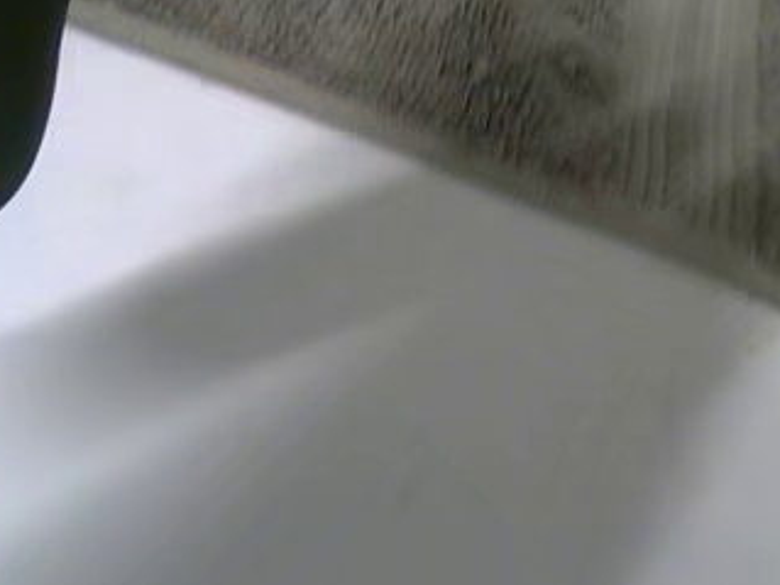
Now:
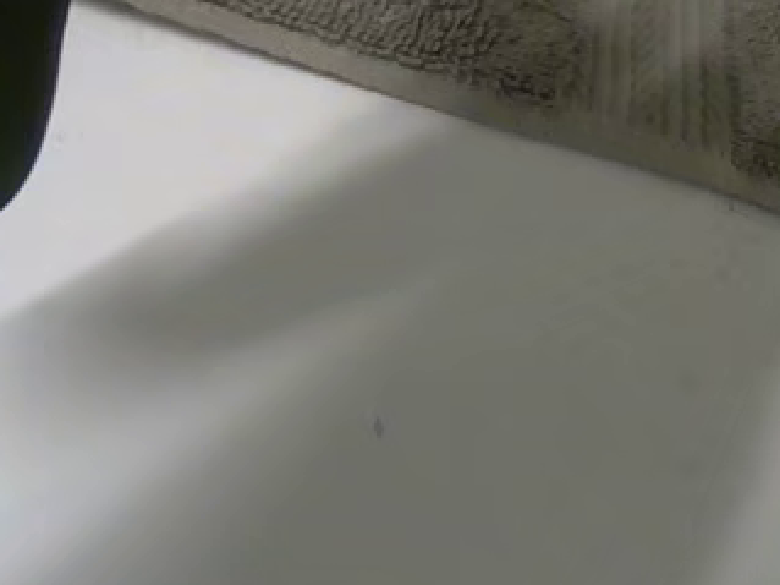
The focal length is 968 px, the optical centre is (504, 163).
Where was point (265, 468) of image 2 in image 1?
[299, 537]
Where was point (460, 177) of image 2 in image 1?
[498, 256]
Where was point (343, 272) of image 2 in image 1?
[383, 345]
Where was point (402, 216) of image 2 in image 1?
[441, 292]
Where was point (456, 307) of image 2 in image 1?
[486, 387]
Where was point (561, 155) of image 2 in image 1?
[594, 240]
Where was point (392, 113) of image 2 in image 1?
[437, 187]
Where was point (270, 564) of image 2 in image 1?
out of view
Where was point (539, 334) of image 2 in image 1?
[563, 420]
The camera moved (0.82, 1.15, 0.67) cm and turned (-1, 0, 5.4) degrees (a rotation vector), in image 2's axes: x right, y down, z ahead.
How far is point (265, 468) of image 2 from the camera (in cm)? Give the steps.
In image 1: (299, 537)
Lens distortion: small
Without the rotation = (299, 537) rotated by (1, 0, -5.4) degrees = (335, 535)
Shift in x = 335 − 265 = 70 px
Pixels from centre = 335 − 504 = -169 px
Depth = (focal length × move right − pixels from centre × move ahead) ÷ shift = (968 × 0.82 − (-169) × 0.67) ÷ 70 = (793.76 − (-113.23)) ÷ 70 = 906.99 ÷ 70 = 13.0 cm
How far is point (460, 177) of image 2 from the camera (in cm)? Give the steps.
In image 1: (498, 256)
Lens distortion: small
Without the rotation = (498, 256) rotated by (1, 0, -5.4) degrees = (506, 239)
Shift in y = 239 − 177 = 62 px
Pixels from centre = 239 − 163 = 76 px
Depth = (focal length × move down − pixels from centre × move ahead) ÷ shift = (968 × 1.15 − 76 × 0.67) ÷ 62 = (1113.2 − 50.92) ÷ 62 = 1062.28 ÷ 62 = 17.1 cm
